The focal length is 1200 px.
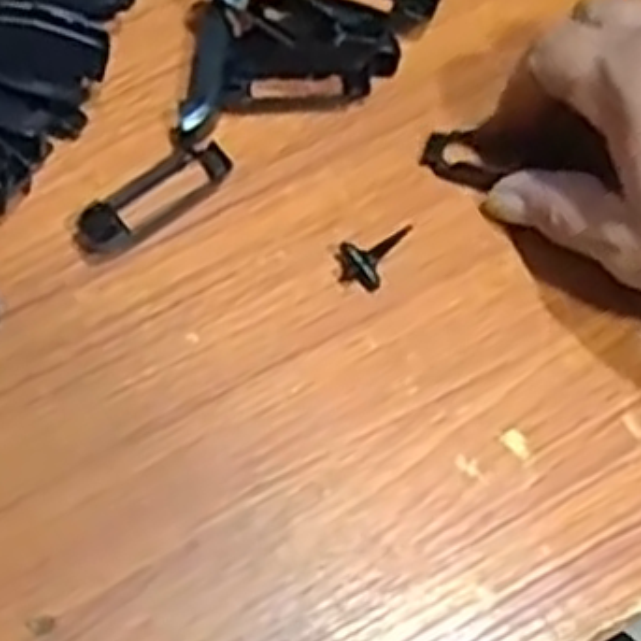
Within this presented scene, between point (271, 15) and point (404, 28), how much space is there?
49 mm

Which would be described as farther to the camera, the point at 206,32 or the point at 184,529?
the point at 206,32

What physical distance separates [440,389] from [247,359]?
63 mm

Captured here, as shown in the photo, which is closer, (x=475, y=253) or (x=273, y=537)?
(x=273, y=537)

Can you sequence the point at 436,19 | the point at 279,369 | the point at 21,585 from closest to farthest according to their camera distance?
the point at 21,585, the point at 279,369, the point at 436,19

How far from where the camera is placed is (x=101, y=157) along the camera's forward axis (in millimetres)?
413

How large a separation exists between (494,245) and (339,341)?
0.205ft

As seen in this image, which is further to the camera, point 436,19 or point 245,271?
point 436,19

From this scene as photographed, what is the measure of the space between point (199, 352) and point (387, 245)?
75mm

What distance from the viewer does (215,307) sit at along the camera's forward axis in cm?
39.5

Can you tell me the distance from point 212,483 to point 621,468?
12.8 cm

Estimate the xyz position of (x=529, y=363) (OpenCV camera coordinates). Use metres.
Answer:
(0.067, 0.014, 0.396)

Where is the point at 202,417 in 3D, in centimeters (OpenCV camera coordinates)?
(-3.8, 3.1, 38.0)

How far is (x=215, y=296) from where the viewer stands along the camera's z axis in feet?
1.302

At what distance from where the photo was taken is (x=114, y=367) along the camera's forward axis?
384 millimetres

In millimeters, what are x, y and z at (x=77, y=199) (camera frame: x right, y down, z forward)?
(-83, -41, 405)

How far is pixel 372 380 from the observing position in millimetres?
392

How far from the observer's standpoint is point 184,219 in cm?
40.6

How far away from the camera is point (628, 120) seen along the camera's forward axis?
0.350m

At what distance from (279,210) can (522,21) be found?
0.374ft

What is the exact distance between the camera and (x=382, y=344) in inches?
15.60

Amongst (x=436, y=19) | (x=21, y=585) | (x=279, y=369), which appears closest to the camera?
(x=21, y=585)

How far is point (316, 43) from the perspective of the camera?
1.370 feet
